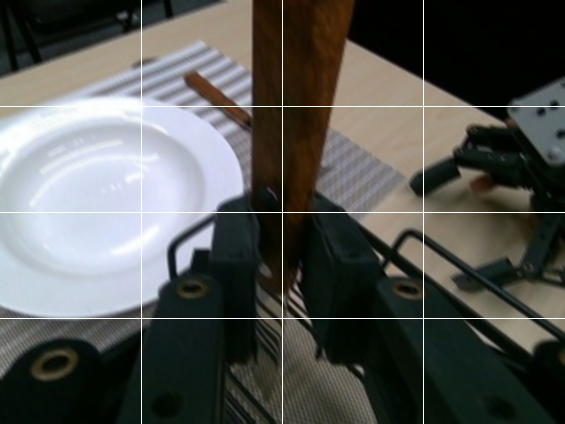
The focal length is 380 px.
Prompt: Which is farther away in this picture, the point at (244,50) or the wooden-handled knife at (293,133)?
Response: point at (244,50)

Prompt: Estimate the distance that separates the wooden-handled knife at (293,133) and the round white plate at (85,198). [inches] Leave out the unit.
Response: 10.5

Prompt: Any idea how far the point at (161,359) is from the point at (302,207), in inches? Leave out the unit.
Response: 1.9

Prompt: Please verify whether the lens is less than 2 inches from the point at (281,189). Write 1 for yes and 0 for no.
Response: 0

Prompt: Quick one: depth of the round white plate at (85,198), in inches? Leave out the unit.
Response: 11.4

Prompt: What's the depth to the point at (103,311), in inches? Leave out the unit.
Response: 8.4

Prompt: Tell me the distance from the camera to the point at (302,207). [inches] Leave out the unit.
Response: 3.6

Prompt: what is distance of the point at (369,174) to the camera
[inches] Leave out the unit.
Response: 14.5

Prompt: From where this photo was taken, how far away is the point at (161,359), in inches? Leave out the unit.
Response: 2.1

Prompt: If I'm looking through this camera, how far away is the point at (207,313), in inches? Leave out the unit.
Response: 2.5

